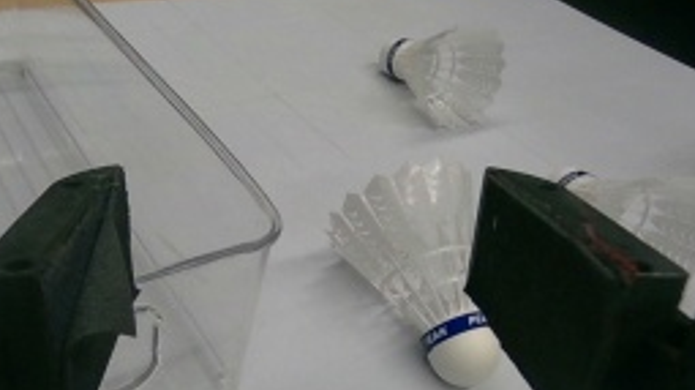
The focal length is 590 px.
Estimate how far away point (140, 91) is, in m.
0.207
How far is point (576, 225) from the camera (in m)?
0.088
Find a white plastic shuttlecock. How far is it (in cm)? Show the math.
Location: (448, 64)
Edge pixels: (396, 79), (500, 79)
Size in pixels = 500 - 396 = 104 px
Physical size: about 6.4 cm
Depth = focal length * physical size / size in pixels = 590 * 6.4 / 104 = 36.3 cm
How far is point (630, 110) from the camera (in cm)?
43.8
